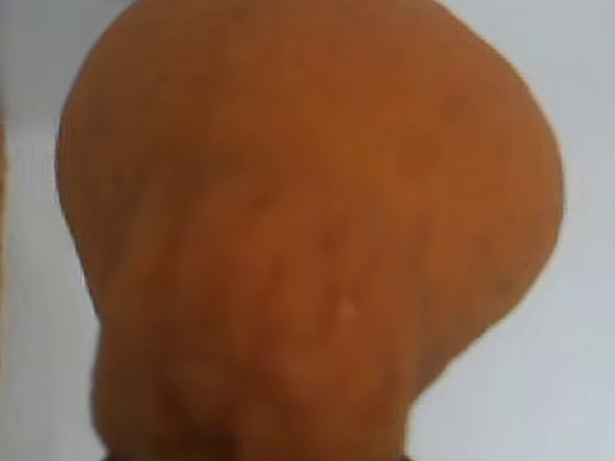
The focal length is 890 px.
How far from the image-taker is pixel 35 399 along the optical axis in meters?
0.353

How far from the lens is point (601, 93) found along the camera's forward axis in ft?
1.074

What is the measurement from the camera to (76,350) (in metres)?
0.350

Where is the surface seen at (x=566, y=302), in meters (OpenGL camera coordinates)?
(0.093, -0.025, -0.332)

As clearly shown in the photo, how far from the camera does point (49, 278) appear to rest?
0.349 metres

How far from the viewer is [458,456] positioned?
33.8cm

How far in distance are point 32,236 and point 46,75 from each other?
0.064 m

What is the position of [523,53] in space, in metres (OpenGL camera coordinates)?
(0.079, 0.065, -0.329)

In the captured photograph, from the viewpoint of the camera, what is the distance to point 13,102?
34.1 centimetres

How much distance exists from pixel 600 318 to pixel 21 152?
0.225 metres

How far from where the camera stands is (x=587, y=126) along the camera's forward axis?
1.077ft

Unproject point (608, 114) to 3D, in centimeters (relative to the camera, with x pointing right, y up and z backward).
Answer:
(10.8, 4.2, -32.8)

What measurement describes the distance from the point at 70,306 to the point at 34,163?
5.8cm

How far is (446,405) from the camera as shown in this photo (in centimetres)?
33.8

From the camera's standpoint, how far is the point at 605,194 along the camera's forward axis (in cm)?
32.8
